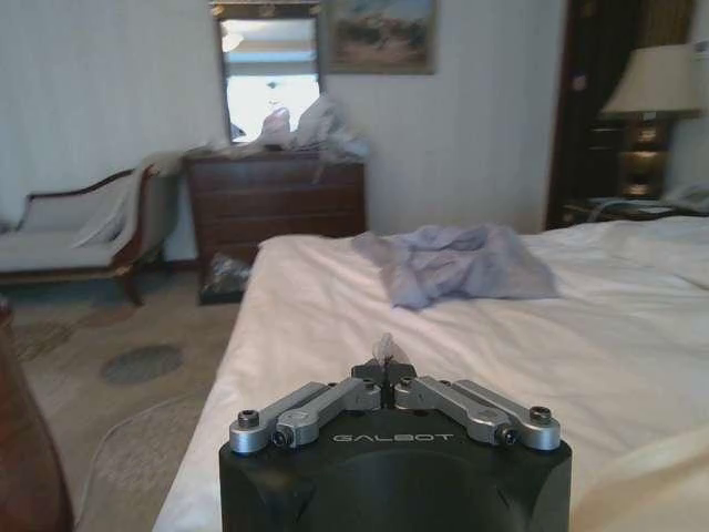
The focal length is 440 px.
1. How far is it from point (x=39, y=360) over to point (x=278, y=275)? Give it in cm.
162.5 cm
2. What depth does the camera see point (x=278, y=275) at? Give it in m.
1.150 m
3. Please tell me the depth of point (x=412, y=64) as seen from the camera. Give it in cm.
319.8 cm
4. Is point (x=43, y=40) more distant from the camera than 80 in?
Yes
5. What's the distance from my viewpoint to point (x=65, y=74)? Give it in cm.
292.6 cm
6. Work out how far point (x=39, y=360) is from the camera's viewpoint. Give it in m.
2.045 m
